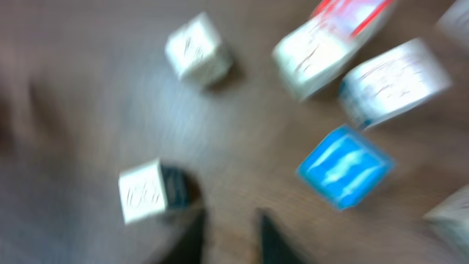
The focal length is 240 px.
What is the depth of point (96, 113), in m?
0.206
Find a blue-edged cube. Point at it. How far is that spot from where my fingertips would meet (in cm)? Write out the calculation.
Where the fingertips would meet: at (231, 219), depth ~ 9.5 cm
Blue-edged cube: at (346, 166), depth ~ 11.7 cm
Forward = object depth - fingertip depth = 11.7 - 9.5 = 2.2 cm
Right of the fingertips ~ 5.6 cm
Down from the fingertips ~ -1.8 cm
Straight-line distance = sqrt(forward**2 + right**2 + down**2) = sqrt(2.2**2 + 5.6**2 + (-1.8)**2) = 6.3 cm
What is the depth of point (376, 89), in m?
0.120
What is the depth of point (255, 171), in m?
0.158
